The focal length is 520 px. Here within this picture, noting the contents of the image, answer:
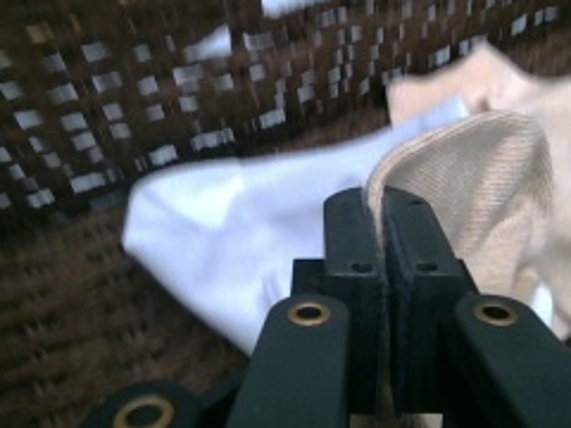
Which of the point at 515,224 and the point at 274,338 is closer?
the point at 274,338

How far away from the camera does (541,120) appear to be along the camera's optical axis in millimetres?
184

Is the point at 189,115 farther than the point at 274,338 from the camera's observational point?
Yes

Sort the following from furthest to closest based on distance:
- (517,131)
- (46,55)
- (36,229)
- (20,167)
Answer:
(36,229) > (20,167) > (46,55) > (517,131)

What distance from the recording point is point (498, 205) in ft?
0.477

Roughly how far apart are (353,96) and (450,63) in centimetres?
5.5

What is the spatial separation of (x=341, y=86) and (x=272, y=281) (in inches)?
4.38

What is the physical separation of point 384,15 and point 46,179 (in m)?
0.149

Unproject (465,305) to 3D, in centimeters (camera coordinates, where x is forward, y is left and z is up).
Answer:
(7.3, -2.6, -1.3)

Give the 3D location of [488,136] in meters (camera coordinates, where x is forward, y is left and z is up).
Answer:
(0.132, -0.054, 0.020)

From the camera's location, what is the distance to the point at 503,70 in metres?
0.244

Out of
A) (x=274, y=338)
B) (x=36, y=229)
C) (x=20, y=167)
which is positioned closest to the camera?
(x=274, y=338)

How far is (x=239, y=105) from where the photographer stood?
0.213 m

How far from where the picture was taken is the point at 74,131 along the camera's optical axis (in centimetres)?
18.8

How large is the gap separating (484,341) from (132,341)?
0.473ft

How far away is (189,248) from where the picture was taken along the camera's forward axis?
0.559ft

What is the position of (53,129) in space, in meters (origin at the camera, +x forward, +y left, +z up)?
(0.184, 0.081, 0.030)

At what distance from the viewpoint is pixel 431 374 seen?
8.1cm

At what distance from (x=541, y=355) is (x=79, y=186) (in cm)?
18.7

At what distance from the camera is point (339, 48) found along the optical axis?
0.703 ft

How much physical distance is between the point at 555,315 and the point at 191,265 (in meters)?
0.123

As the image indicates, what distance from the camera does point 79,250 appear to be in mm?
204

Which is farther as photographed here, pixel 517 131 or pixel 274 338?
pixel 517 131
